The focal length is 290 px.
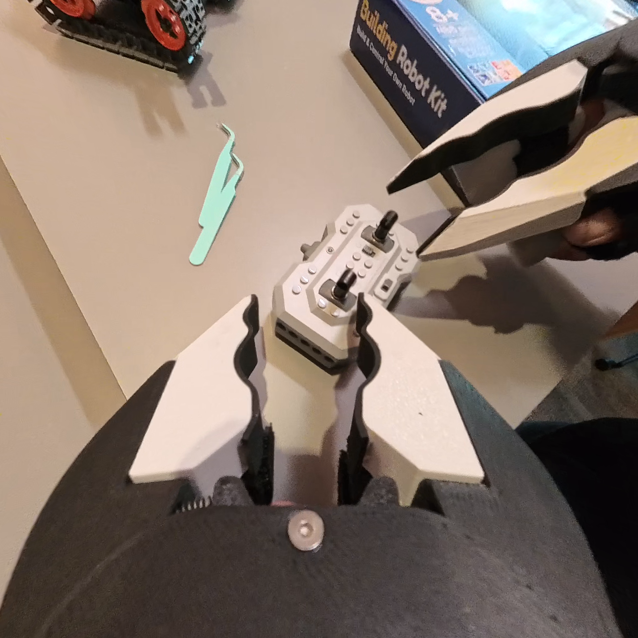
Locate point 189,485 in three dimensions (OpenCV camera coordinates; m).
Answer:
(-0.027, 0.035, 0.059)

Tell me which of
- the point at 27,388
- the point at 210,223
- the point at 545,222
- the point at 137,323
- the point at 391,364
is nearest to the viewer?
the point at 391,364

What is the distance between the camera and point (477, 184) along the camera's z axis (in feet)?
0.624

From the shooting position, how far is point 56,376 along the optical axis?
10.27 inches

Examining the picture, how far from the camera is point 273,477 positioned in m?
0.153

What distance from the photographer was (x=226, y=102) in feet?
0.822

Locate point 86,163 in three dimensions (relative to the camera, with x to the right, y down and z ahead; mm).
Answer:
(-161, -108, 200)

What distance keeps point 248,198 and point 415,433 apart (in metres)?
0.204

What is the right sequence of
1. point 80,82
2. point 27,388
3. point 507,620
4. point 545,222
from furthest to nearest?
point 27,388, point 80,82, point 545,222, point 507,620

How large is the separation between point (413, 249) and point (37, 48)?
0.331m

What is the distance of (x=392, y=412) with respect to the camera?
75 mm

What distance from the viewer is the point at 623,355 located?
1547mm

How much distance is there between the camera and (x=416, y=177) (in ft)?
0.591

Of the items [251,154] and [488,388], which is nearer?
[488,388]

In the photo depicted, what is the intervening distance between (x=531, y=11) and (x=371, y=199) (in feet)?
0.845

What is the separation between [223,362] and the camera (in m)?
0.089

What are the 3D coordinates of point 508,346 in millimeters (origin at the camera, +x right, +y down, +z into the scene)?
(137, 20, 217)

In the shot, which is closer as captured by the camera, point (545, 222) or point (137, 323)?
point (545, 222)

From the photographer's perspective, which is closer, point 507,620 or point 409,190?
point 507,620

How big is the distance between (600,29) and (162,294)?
482 mm

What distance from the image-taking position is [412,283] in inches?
8.71

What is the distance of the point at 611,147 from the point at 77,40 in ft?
1.228
